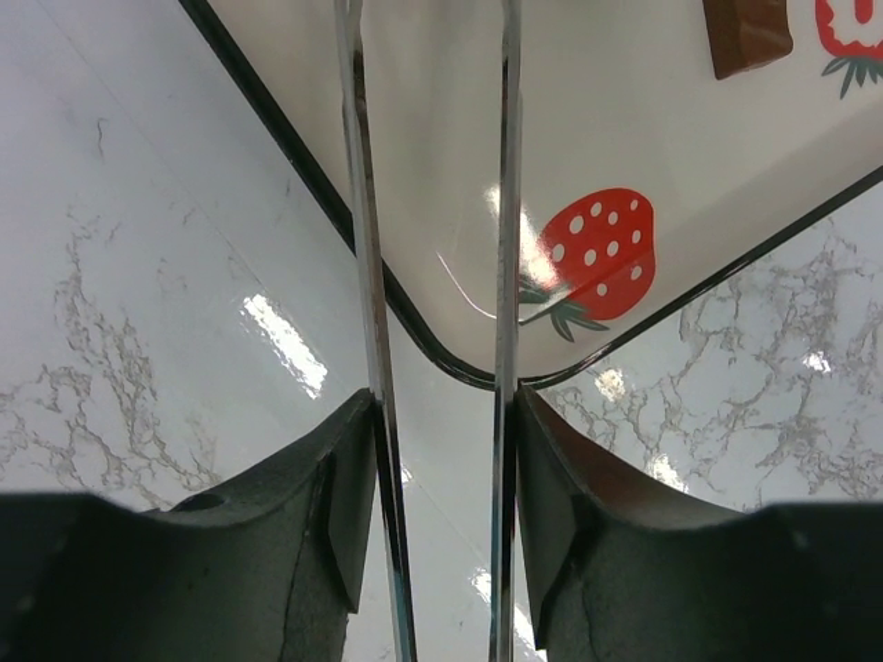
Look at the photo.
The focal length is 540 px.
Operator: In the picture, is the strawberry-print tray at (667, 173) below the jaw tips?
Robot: no
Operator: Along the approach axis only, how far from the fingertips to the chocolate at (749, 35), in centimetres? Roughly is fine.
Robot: 11 cm
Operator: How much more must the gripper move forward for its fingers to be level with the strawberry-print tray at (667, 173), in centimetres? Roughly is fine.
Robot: 9 cm
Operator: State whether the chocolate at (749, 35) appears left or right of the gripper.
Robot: right
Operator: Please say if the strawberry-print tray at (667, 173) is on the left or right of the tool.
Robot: right
